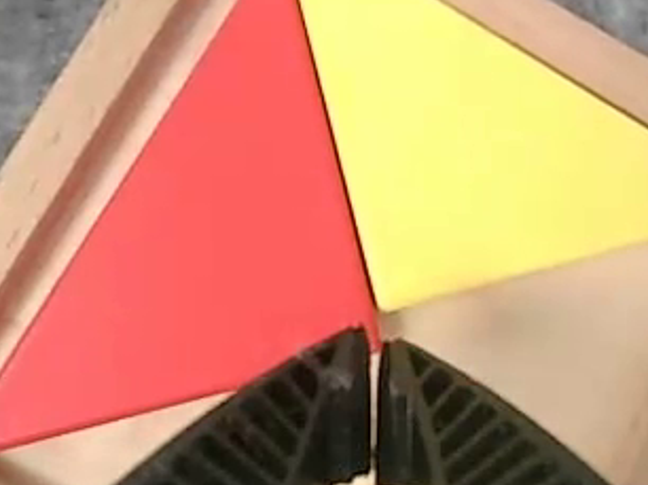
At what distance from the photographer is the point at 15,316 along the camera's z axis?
0.16 metres

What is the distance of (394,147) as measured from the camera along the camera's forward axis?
15.5 centimetres

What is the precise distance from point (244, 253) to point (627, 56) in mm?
72

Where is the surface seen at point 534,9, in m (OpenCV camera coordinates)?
(0.035, -0.039, 0.157)

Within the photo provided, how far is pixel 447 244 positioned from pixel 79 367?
0.06 m

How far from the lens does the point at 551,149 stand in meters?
0.16

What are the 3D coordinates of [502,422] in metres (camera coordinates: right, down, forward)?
(0.020, 0.020, 0.105)

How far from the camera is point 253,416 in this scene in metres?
0.11

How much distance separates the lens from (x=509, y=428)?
0.10 metres

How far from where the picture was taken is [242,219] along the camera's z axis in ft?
0.50

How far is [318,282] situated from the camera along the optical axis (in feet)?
0.50

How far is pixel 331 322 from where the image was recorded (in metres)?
0.15

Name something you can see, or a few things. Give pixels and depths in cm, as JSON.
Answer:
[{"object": "red triangle", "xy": [202, 250], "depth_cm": 15.3}]

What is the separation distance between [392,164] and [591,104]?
0.04 metres

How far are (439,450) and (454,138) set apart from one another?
65 mm
